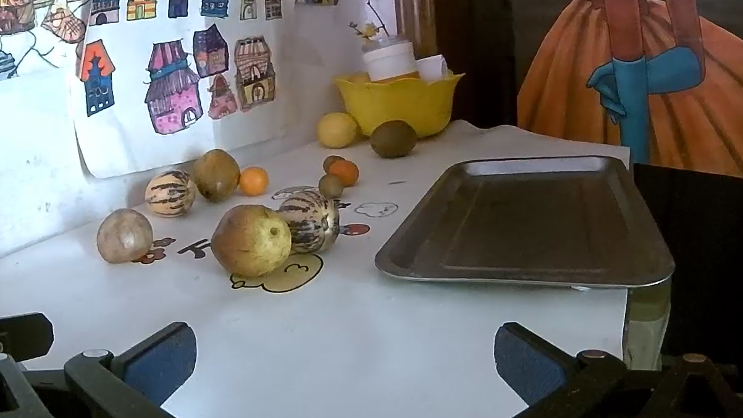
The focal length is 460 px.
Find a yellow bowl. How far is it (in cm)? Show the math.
Location: (413, 100)
Edge pixels: (345, 104), (452, 105)
Size in pixels = √((452 − 345)² + (105 − 104)²) = 107 px
Physical size ≈ 16.9 cm
Distance from the camera = focal length × physical size ÷ size in pixels = 460 × 16.9 ÷ 107 = 72.7 cm
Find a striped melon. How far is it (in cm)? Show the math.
Location: (310, 214)
Edge pixels: (301, 191), (323, 250)
Size in pixels = √((323 − 301)² + (250 − 191)²) = 63 px
Physical size ≈ 4.8 cm
Distance from the camera = focal length × physical size ÷ size in pixels = 460 × 4.8 ÷ 63 = 35.0 cm
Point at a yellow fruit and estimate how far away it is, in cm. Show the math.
Location: (338, 130)
Edge pixels: (317, 130), (358, 130)
Size in pixels = 358 − 317 = 41 px
Physical size ≈ 6.4 cm
Distance from the camera = focal length × physical size ÷ size in pixels = 460 × 6.4 ÷ 41 = 71.8 cm
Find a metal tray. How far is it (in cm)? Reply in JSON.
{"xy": [526, 220], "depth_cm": 38.1}
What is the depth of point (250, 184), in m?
0.505
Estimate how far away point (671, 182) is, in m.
0.787
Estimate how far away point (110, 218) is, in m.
0.355
